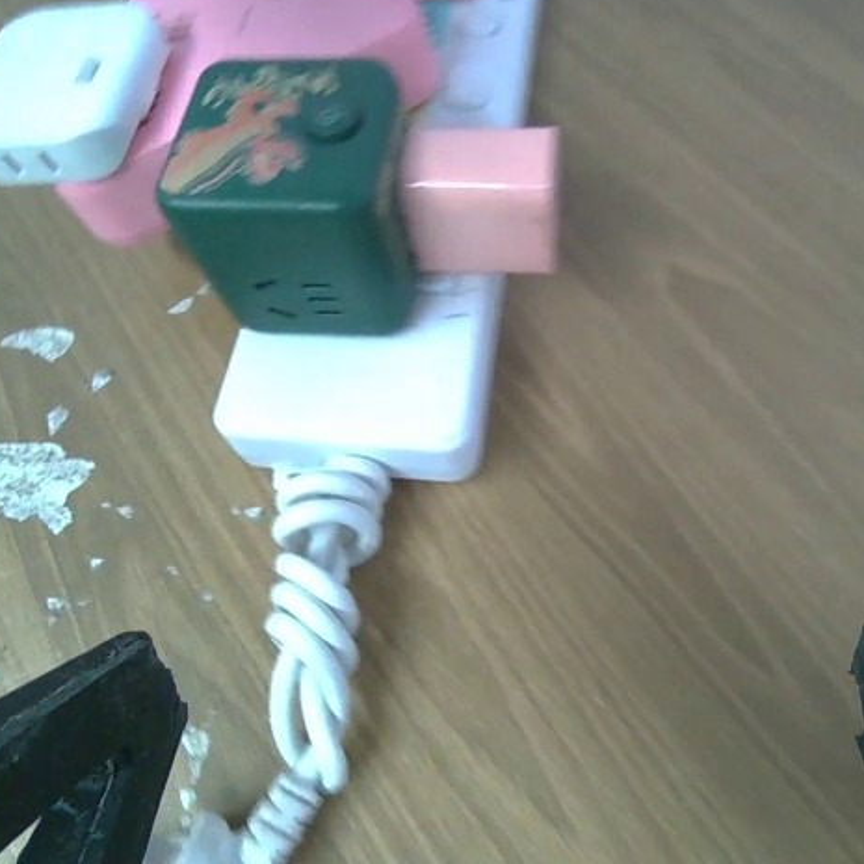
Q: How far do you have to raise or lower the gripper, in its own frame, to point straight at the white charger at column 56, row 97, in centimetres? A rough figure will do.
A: The gripper's vertical error to the white charger at column 56, row 97, expressed in its own frame, is 6 centimetres up.
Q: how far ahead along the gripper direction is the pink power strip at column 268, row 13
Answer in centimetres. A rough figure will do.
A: Approx. 22 centimetres.
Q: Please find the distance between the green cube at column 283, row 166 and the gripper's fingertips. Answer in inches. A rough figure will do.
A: 5 inches, roughly.
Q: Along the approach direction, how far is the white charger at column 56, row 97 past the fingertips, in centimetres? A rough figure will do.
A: I'd say 17 centimetres.
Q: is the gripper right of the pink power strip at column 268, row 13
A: yes
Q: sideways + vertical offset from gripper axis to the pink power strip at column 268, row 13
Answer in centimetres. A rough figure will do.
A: Move the gripper 9 centimetres to the left and 9 centimetres up.
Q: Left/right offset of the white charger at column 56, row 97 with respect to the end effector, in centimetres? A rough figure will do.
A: Something like 14 centimetres to the left.
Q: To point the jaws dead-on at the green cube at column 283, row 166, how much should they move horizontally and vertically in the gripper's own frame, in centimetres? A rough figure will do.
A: Aligning the claw with the green cube at column 283, row 166 in the gripper's own frame takes 6 centimetres to the left and 5 centimetres up.
